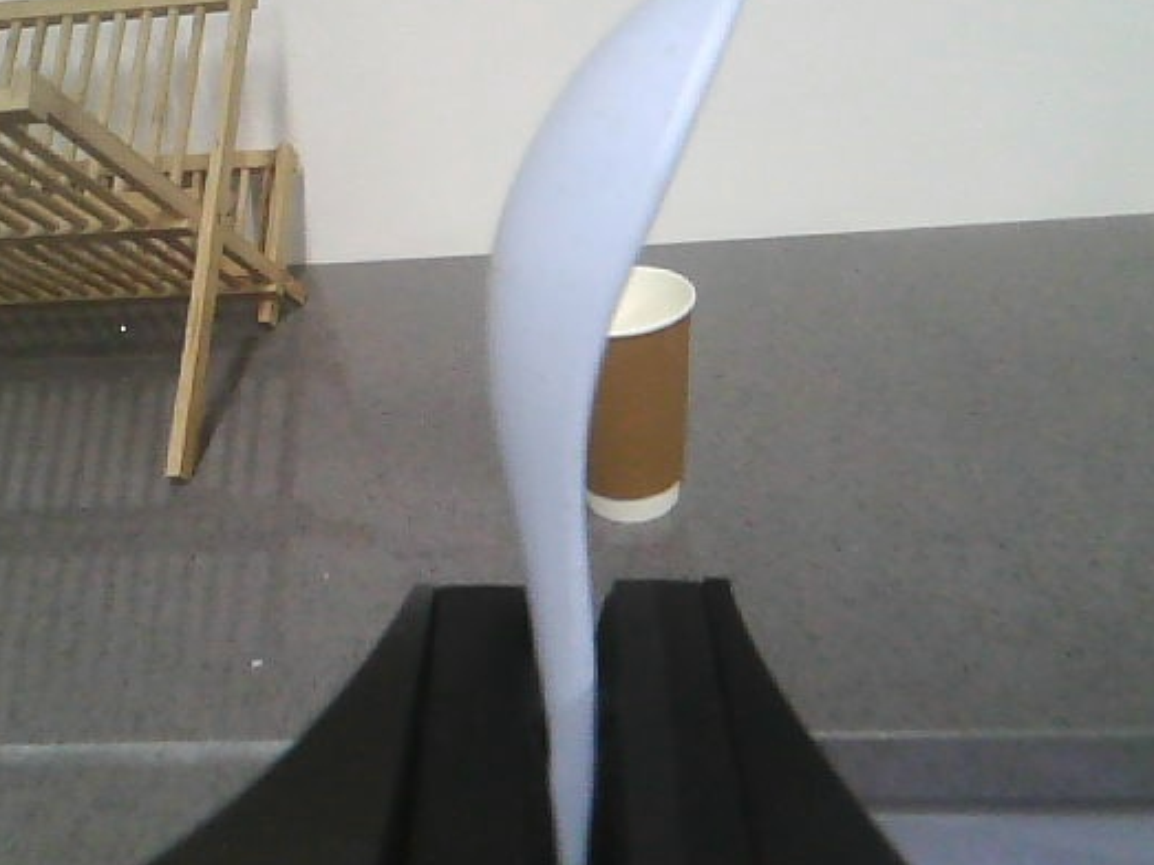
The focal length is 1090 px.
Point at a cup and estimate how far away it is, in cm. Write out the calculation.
Pixel: (638, 398)
Endpoints: (631, 521), (654, 268)
Apparent span = sqrt((654 - 631)^2 + (521 - 268)^2) = 254 px
Actual span ≈ 14.9 cm
Depth = focal length * actual span / apparent span = 1090 * 14.9 / 254 = 63.9 cm
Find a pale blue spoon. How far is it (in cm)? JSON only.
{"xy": [588, 274], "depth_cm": 9.9}
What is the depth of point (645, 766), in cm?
8.9
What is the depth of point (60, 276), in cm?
86.0
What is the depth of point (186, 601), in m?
0.62
